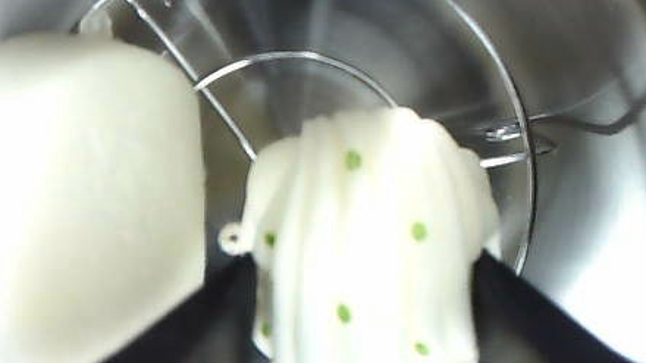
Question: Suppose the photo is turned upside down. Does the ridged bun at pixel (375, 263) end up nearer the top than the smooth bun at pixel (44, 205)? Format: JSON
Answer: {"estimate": "yes"}

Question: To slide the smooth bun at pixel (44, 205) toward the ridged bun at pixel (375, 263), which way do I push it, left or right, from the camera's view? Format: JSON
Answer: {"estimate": "right"}

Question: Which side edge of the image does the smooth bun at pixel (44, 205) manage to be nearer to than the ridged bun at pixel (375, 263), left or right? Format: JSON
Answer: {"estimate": "left"}

